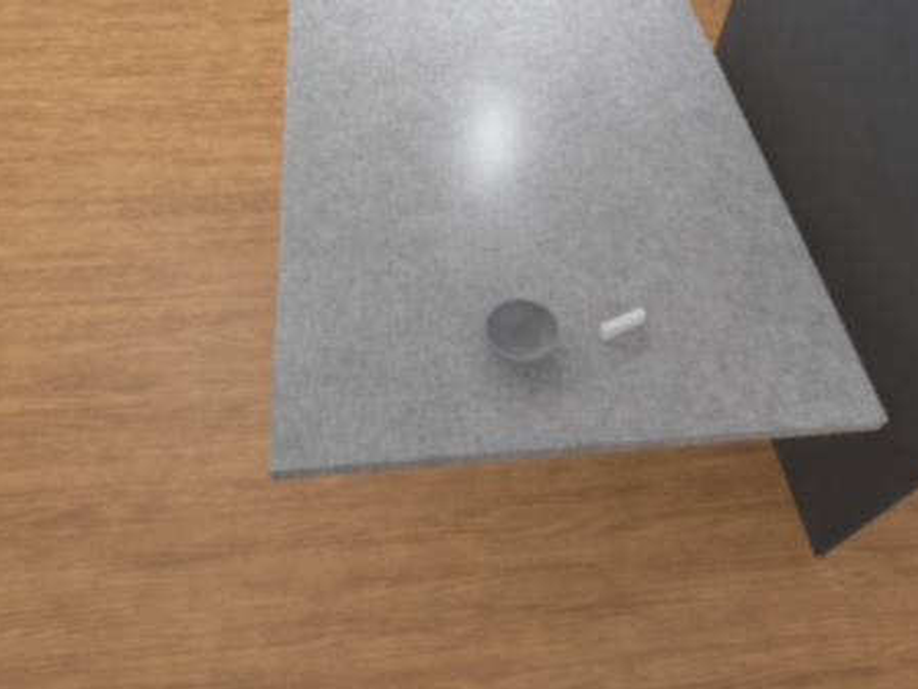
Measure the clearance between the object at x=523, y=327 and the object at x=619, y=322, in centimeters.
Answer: 6.0
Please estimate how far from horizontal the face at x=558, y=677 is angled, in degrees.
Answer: 0
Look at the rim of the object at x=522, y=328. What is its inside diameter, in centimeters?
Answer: 10.0
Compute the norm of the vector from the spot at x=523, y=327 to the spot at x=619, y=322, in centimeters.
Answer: 13.6
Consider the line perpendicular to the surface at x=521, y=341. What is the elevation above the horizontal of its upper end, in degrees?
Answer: 90
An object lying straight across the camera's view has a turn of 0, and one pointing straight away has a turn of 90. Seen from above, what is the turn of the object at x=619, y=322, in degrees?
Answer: 29
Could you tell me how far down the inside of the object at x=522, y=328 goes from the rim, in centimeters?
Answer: 2.7
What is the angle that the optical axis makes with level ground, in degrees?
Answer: 55
